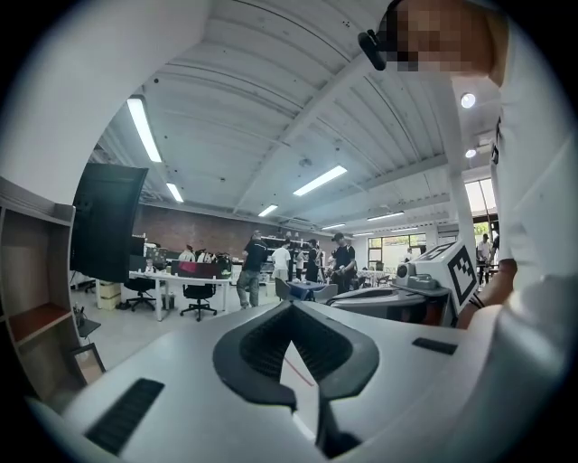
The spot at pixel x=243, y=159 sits 2.3 metres from the camera.
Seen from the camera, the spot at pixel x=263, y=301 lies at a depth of 3.3 metres.
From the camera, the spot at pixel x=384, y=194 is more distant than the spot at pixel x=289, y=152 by 1.0 metres.
